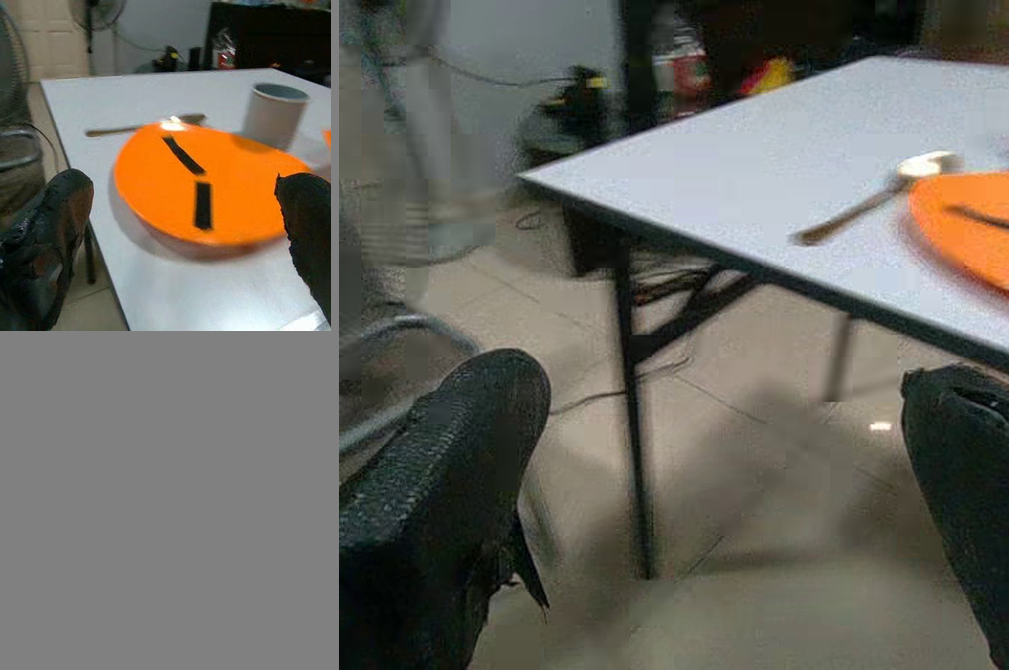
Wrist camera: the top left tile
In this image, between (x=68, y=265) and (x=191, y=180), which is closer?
(x=68, y=265)

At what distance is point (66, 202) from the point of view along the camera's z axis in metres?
0.078

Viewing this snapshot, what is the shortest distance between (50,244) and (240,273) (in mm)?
220

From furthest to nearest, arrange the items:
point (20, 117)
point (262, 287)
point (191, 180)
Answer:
point (20, 117) > point (191, 180) > point (262, 287)

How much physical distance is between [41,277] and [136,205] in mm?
211

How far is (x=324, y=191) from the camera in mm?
76

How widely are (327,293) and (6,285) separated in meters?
0.078

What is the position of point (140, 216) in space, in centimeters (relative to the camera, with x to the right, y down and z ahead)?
(-2.3, 4.8, 26.6)

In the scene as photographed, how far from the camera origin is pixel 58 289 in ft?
0.230

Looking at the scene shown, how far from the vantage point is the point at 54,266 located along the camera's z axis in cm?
6.8

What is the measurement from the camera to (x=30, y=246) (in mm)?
62

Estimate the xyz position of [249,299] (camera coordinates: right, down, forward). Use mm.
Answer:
(69, 110, 230)

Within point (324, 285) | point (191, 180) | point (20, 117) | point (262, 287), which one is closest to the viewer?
point (324, 285)

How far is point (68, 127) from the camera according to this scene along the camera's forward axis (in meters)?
0.472

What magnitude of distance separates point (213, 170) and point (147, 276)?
17.0cm

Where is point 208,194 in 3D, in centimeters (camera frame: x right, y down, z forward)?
(5.0, 3.3, 32.1)

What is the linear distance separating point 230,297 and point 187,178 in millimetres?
152

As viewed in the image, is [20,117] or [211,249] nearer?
[211,249]

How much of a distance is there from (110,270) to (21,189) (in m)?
0.656

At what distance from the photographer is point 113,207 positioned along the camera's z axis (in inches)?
11.96

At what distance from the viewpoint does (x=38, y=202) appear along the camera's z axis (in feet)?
0.236

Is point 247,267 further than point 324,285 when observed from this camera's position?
Yes

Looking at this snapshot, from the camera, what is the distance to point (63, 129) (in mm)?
463
